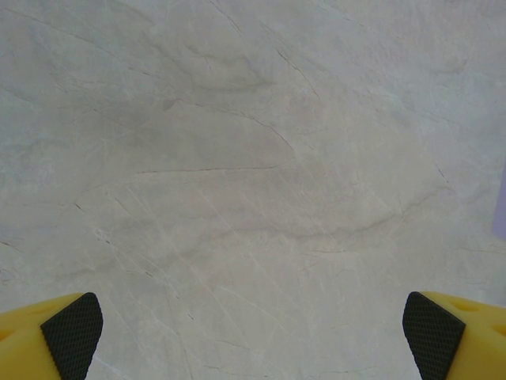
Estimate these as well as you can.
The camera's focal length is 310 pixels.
The side offset from the fingertips to the lavender paper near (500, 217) works out to 0.263 m to the right.
The gripper's remaining advance to be level with the lavender paper is 0.208 m.
